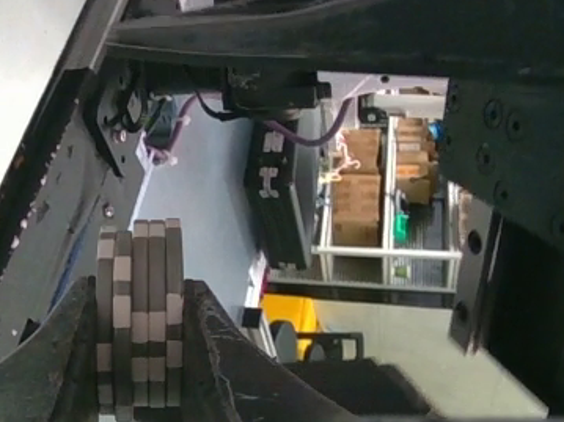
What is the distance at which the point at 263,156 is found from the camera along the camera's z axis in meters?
0.88

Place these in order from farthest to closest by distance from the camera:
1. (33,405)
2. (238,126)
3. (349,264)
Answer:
(349,264) → (238,126) → (33,405)

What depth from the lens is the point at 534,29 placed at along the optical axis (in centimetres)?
10.2

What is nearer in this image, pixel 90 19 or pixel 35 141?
pixel 35 141

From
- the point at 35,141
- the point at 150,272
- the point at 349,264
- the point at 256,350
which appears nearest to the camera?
the point at 256,350

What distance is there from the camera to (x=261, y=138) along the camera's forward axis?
0.89 m

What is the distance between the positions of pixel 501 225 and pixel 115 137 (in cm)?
34.5

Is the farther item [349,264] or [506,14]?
[349,264]

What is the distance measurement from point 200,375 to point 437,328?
4462 mm

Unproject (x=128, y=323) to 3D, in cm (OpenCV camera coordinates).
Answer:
(-2.5, 1.8, 10.7)

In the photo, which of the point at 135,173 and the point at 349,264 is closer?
the point at 135,173

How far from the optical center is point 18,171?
0.37 metres

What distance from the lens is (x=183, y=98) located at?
2.057ft

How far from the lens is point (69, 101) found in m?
0.42

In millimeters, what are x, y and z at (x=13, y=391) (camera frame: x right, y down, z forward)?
(-33, 22, 79)

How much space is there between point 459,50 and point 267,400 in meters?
0.06

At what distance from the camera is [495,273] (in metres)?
0.17

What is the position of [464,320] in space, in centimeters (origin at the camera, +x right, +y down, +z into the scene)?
(4.5, 2.8, 18.4)

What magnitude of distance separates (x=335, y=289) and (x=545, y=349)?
461.5 cm

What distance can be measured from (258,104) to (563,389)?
0.36m

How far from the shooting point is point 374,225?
4.74m

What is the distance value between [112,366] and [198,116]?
612mm

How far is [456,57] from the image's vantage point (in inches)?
4.25
